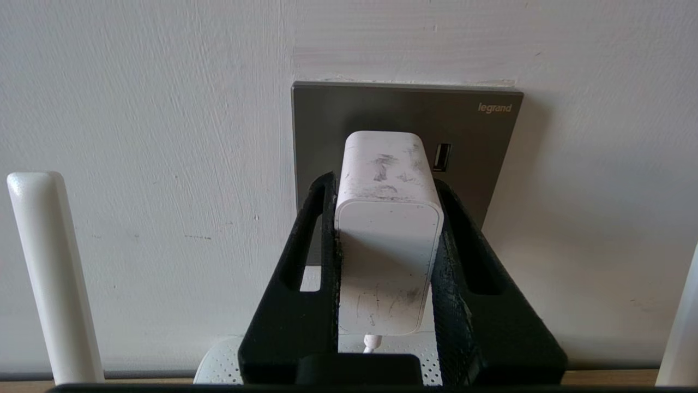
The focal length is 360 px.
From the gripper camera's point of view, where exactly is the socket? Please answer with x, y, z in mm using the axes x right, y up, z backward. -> (48, 26, -143)
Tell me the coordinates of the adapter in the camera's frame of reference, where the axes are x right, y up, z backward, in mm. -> (11, -8, -101)
